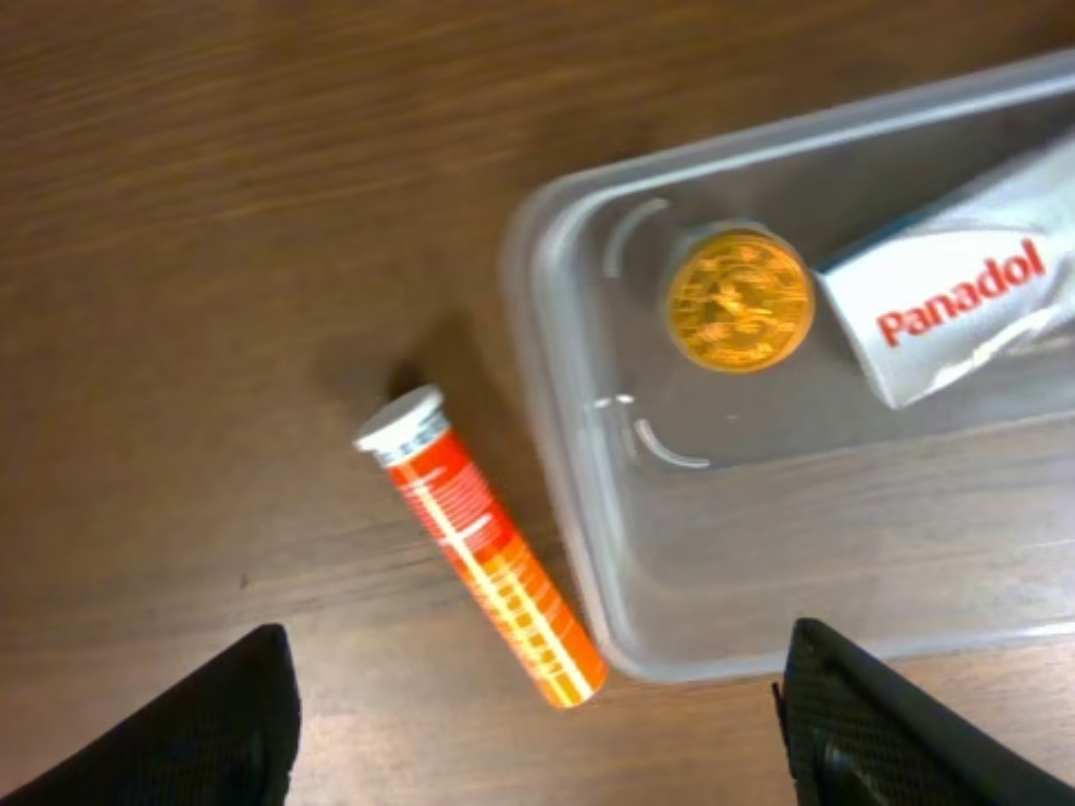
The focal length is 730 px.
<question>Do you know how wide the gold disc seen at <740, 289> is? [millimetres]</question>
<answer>approximately 41 mm</answer>
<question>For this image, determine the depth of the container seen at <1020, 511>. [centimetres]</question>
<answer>approximately 27.4 cm</answer>
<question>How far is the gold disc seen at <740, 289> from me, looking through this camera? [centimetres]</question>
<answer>approximately 20.5 cm</answer>
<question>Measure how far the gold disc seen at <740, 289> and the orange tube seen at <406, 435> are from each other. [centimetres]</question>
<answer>approximately 12.2 cm</answer>
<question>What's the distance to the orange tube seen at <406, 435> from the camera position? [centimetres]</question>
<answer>approximately 25.4 cm</answer>
